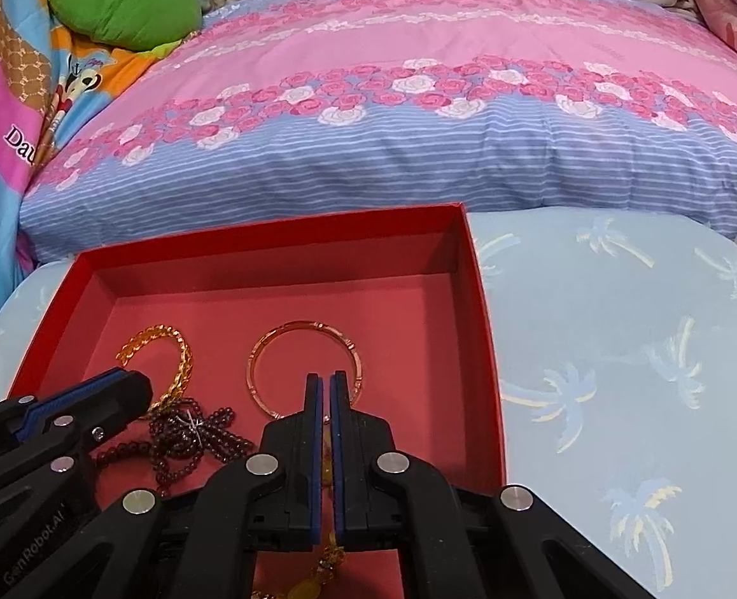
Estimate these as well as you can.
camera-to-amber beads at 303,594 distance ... 12.2 cm
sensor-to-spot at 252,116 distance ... 31.1 cm
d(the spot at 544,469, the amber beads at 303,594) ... 11.0 cm
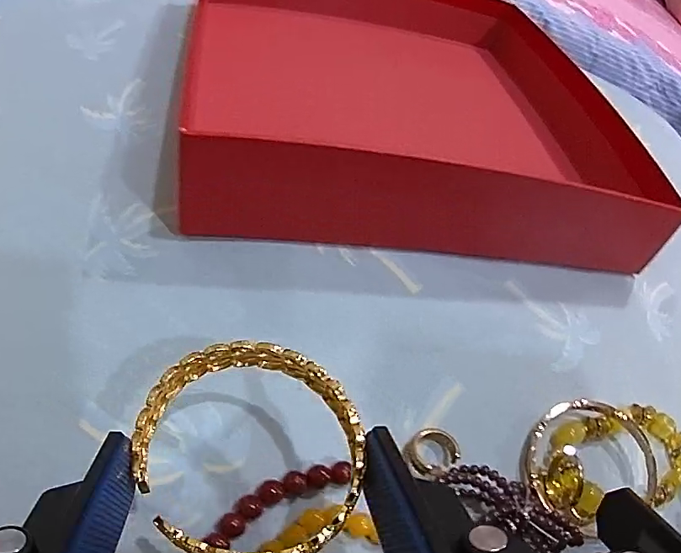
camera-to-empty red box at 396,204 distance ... 19.4 cm
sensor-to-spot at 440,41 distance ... 37.8 cm
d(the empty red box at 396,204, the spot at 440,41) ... 25.1 cm
